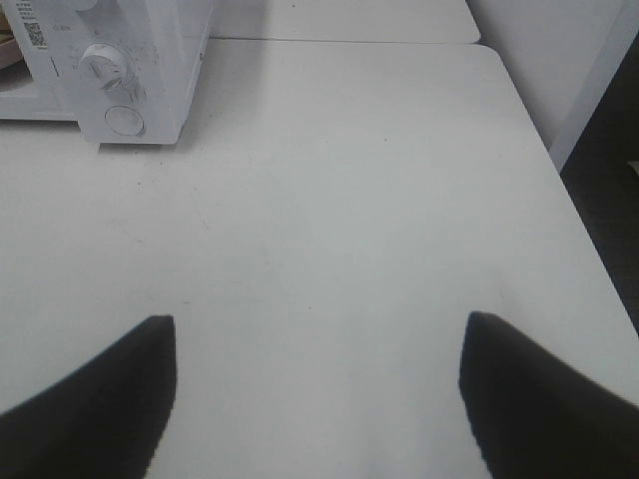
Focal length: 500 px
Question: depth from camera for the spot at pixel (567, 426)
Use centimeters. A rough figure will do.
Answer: 8 centimeters.

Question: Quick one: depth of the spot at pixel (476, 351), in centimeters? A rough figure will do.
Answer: 11 centimeters.

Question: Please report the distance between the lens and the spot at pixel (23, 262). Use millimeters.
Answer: 428 millimeters.

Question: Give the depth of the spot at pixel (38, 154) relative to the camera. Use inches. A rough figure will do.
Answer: 20 inches.

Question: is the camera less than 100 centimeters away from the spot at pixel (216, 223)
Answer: Yes.

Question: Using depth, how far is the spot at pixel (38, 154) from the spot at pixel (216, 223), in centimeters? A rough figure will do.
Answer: 21 centimeters.

